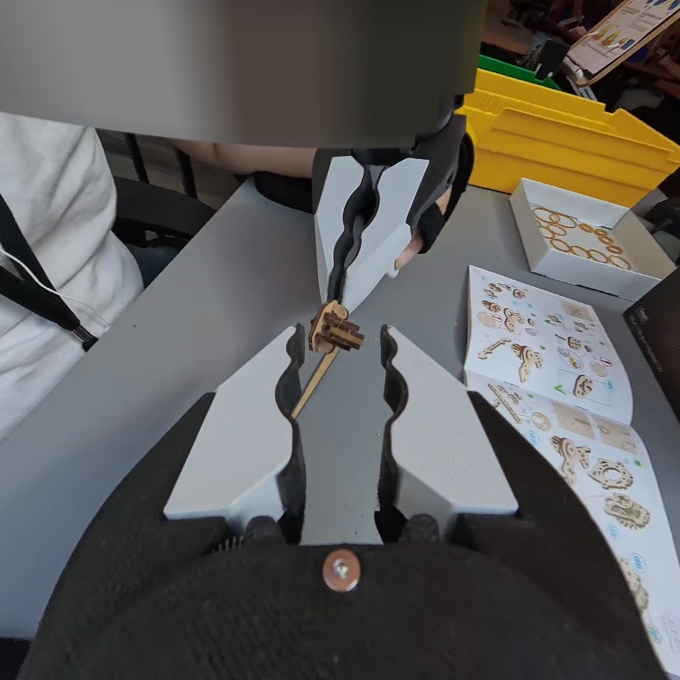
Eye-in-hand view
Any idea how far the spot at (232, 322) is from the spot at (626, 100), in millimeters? 4332 mm.
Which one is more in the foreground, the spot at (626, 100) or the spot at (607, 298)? The spot at (607, 298).
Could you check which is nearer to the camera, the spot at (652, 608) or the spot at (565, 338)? The spot at (652, 608).
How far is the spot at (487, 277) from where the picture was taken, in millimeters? 346 mm.
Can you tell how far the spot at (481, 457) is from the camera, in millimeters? 71 mm.
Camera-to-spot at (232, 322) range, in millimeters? 251 mm.
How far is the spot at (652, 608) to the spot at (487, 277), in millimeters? 285 mm.
